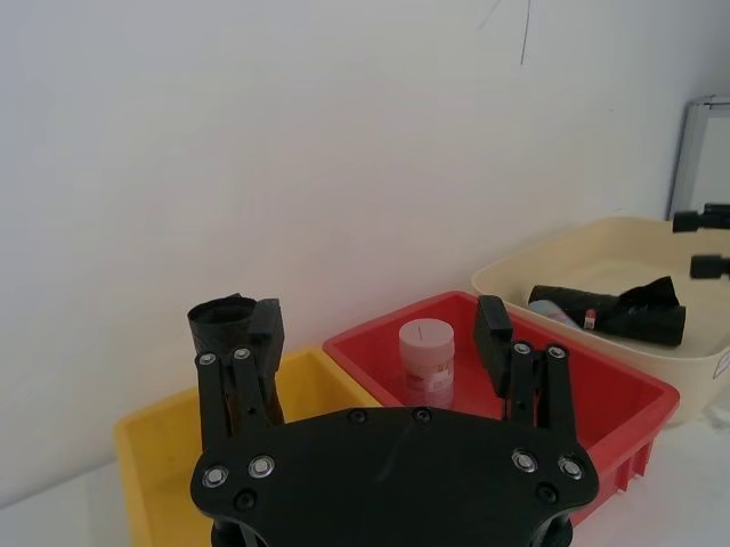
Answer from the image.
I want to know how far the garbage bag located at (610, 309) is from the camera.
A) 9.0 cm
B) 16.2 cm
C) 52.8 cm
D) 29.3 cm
C)
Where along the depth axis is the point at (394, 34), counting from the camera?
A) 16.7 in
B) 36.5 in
A)
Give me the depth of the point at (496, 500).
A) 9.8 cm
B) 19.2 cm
A)
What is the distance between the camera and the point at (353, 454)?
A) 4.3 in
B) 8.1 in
A)
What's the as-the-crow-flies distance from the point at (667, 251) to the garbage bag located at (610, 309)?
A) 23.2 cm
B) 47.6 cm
A)
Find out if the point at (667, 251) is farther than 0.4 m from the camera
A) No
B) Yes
B)
